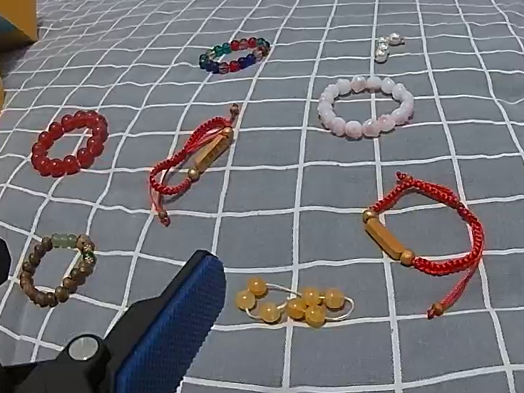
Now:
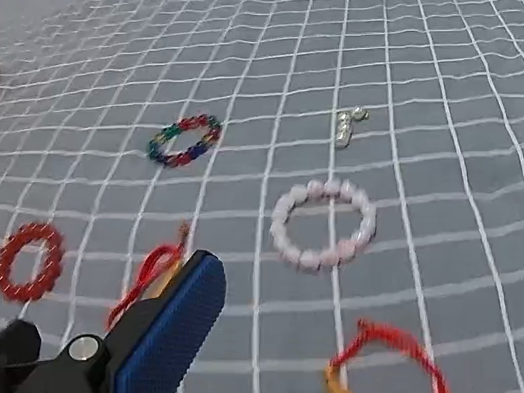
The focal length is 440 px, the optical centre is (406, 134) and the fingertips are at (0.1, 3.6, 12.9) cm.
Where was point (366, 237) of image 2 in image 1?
[405, 115]
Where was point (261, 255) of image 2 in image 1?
[308, 127]
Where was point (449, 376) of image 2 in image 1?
[483, 222]
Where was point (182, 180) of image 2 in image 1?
[233, 80]
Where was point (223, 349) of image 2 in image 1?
[265, 202]
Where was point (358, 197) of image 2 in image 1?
[397, 88]
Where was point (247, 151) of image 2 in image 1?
[294, 62]
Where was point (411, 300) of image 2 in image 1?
[446, 160]
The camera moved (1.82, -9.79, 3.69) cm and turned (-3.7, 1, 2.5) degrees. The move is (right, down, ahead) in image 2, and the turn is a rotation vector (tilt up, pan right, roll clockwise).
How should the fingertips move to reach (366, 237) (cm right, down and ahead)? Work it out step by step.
In image 1: (405, 115)
Lens distortion: small
Corrected for the turn = (405, 115) rotated by (3.7, -1, -2.5) degrees = (396, 87)
Shift in y = 87 - 237 = -150 px
Pixels from centre = 87 - 134 = -47 px
Depth = (focal length · move down - pixels from centre · move ahead) / shift = (440 · (-9.79) - (-47) · 3.69) / (-150) = (-4307.6 - (-173.43)) / (-150) = -4134.17 / (-150) = 27.6 cm
Right of the camera ≈ -2.6 cm
Down from the camera ≈ 6.6 cm
Offset = (right, down, depth) - fingertips = (-2.6, 6.6, 27.6) - (0.1, 3.6, 12.9) = (-2.7, 3.0, 14.7) cm
Between the fingers? no
